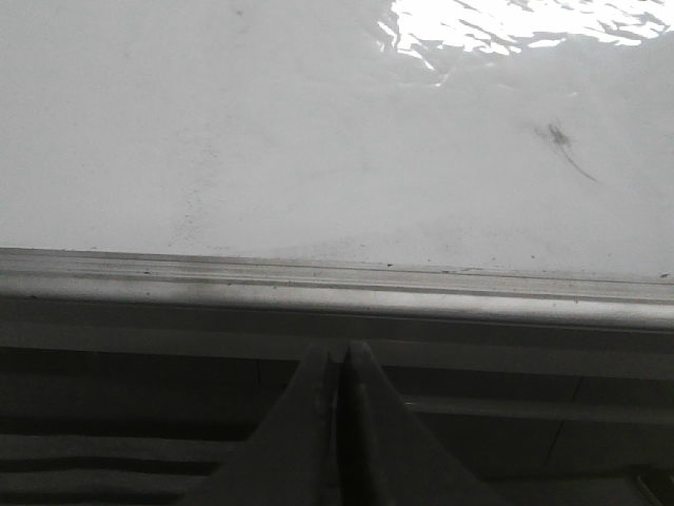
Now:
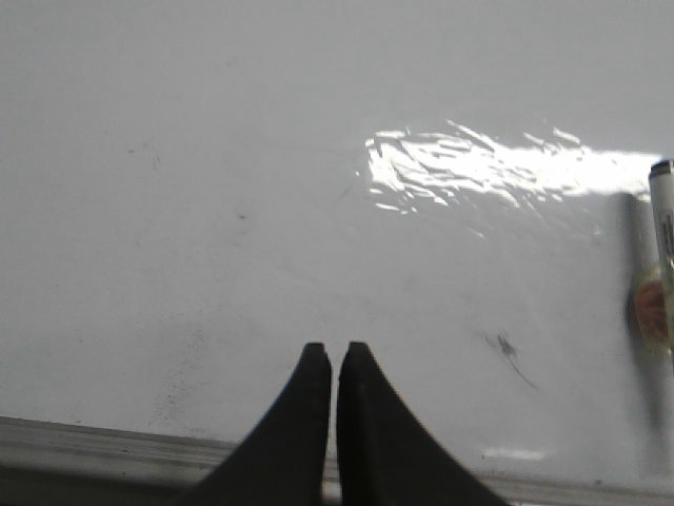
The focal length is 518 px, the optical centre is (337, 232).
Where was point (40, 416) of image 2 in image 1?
[53, 244]
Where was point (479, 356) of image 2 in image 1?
[528, 150]
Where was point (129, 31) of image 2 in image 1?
out of view
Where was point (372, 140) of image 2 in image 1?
out of view
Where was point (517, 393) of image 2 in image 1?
[572, 187]
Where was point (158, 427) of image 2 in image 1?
[178, 248]
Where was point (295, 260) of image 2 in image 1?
[308, 59]
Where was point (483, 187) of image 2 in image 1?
out of view
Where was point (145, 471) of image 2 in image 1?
[171, 291]
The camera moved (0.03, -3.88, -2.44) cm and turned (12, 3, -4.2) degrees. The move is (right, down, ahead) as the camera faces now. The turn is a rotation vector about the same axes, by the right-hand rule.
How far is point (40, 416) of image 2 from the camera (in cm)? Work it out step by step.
Match in image 1: (53, 244)
Lens distortion: small
Without the rotation = (53, 244) rotated by (-12, -3, 4.2) degrees = (5, 333)
Shift in y = 333 - 416 = -83 px
Pixels from centre = 333 - 232 = 101 px
Depth = (focal length × move down - pixels from centre × move ahead) / shift = (518 × (-3.88) - 101 × (-2.44)) / (-83) = (-2009.84 - (-246.44)) / (-83) = -1763.4 / (-83) = 21.2 cm
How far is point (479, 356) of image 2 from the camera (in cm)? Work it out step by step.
Match in image 1: (528, 150)
Lens distortion: small
Without the rotation = (528, 150) rotated by (-12, -3, 4.2) degrees = (498, 272)
Shift in y = 272 - 356 = -84 px
Pixels from centre = 272 - 232 = 40 px
Depth = (focal length × move down - pixels from centre × move ahead) / shift = (518 × (-3.88) - 40 × (-2.44)) / (-84) = (-2009.84 - (-97.6)) / (-84) = -1912.24 / (-84) = 22.8 cm
